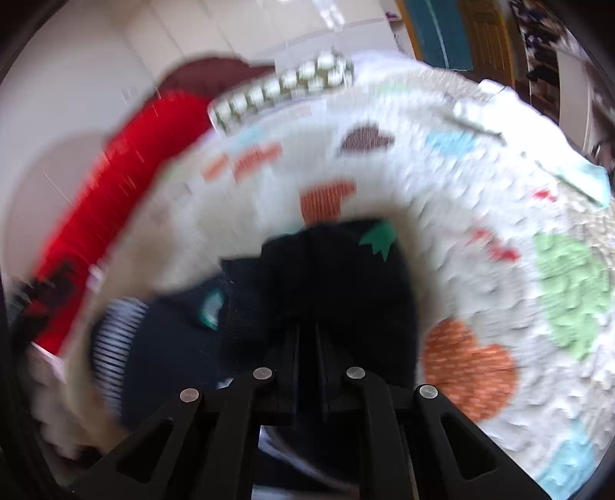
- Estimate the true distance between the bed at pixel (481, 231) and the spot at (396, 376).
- About 10.9 centimeters.
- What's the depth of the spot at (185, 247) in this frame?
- About 27.1 centimeters.
